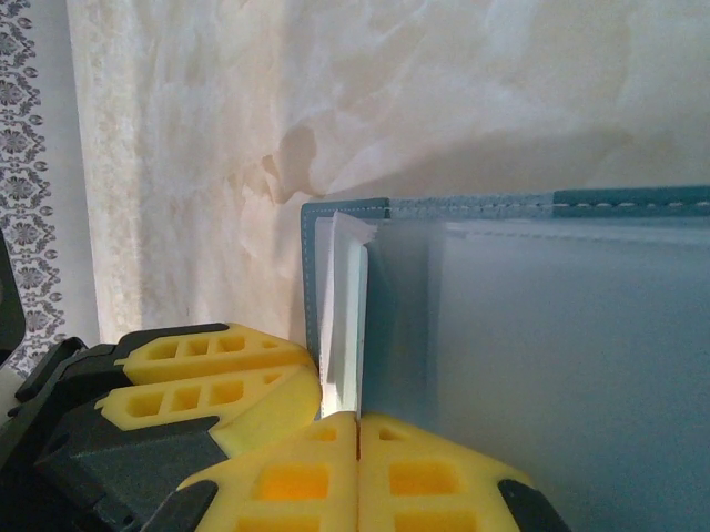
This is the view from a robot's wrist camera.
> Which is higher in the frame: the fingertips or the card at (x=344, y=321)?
The card at (x=344, y=321).
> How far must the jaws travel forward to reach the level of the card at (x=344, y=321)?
About 1.8 inches.
